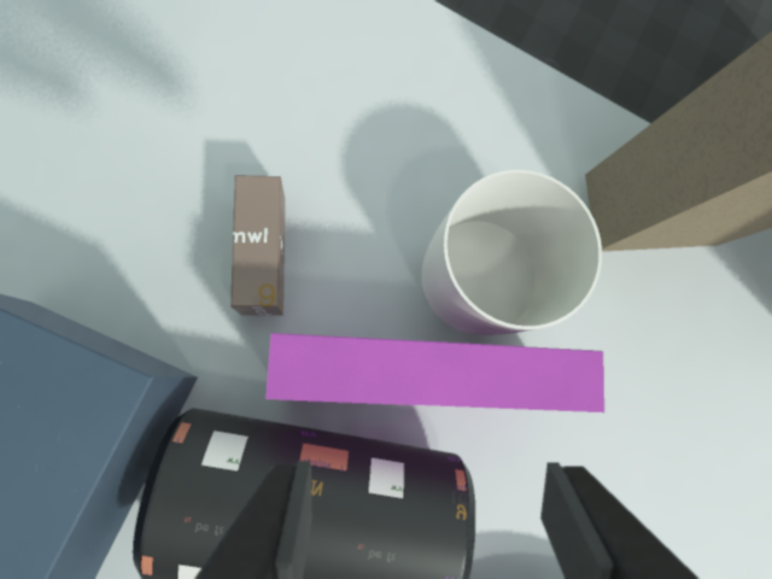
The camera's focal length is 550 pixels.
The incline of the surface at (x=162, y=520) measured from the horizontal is 4°.
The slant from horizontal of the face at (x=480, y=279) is 0°.
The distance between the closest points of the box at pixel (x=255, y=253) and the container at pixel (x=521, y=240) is 6.7 centimeters.
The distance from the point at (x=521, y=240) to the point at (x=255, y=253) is 13.6 centimeters.
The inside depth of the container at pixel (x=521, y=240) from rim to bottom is 6.3 centimeters.
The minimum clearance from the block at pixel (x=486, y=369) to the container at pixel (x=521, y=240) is 0.7 centimeters.
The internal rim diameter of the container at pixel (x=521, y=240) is 6.3 centimeters.
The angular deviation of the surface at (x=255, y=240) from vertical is 90°.
